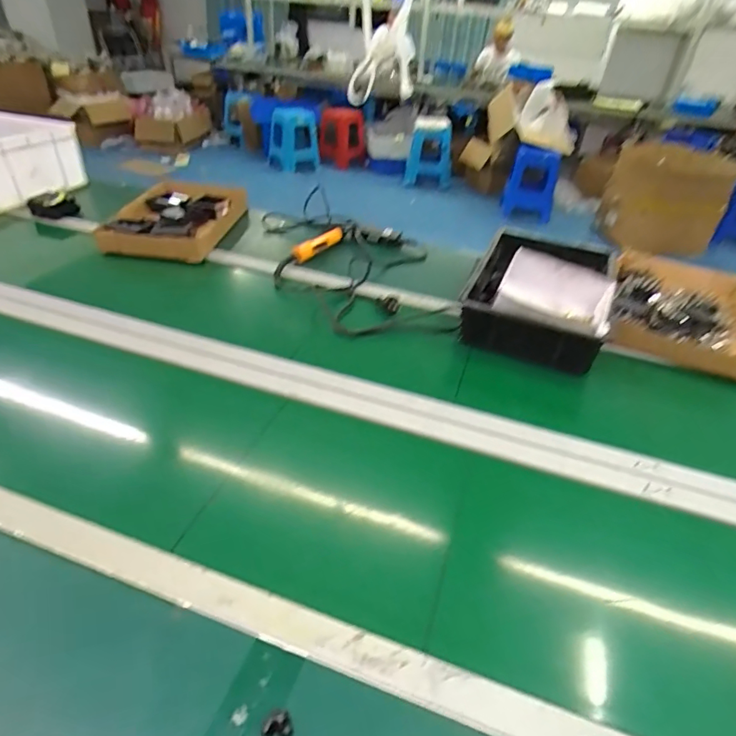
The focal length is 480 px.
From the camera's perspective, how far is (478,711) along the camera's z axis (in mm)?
439

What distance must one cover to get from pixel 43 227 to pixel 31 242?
0.057 metres

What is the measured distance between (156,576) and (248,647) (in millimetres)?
134

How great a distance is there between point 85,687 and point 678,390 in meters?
1.004

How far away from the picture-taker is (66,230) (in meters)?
1.321

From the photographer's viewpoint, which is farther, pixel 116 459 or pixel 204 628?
pixel 116 459

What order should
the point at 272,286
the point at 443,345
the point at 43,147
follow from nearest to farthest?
the point at 443,345
the point at 272,286
the point at 43,147

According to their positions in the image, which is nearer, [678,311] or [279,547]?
[678,311]

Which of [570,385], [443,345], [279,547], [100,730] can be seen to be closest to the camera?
[100,730]

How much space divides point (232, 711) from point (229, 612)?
0.089 m

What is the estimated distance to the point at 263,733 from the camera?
0.412 meters

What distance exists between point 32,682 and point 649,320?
1.135 m

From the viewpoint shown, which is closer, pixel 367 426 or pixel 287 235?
pixel 367 426

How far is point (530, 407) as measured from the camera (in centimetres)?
90.4

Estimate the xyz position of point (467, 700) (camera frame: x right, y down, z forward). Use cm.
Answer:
(9.2, 31.0, 44.5)

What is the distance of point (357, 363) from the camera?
1034 millimetres

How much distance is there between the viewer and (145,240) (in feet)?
3.725

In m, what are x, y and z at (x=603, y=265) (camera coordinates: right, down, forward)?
(0.528, -0.231, 1.073)

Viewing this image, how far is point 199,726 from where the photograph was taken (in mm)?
418

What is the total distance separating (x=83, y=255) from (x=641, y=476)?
143.7 cm

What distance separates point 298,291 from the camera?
3.468 ft

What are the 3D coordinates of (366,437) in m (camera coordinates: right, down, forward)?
(-0.003, 0.118, 0.807)

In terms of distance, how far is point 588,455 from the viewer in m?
0.695
